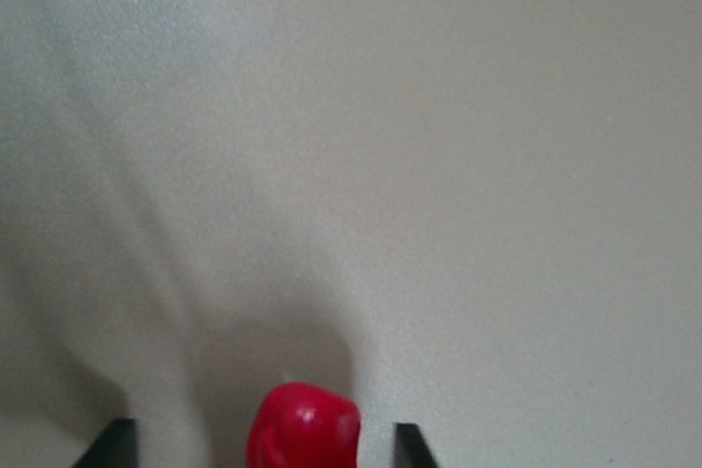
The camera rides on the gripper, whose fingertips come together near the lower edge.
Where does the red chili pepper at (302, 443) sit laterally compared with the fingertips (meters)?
right: 0.012
